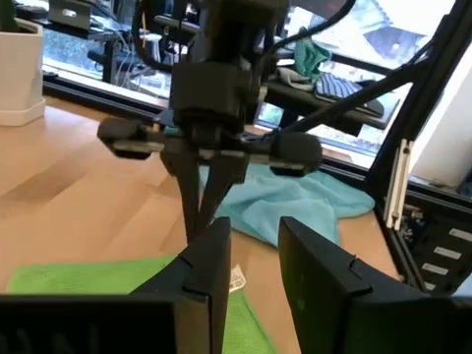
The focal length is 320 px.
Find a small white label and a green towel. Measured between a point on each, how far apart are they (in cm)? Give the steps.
Small white label: at (455, 232), depth ≈ 56.1 cm
Green towel: at (312, 54), depth ≈ 93.3 cm
Difference across the image ≈ 48.8 cm
Depth difference = 93.3 − 56.1 = 37.2 cm
Distance = √(difference across the image² + depth difference²) = √(48.8² + 37.2²) = 61.4 cm
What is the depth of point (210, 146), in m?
0.265
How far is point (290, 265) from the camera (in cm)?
8.9
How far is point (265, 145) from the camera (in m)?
0.271
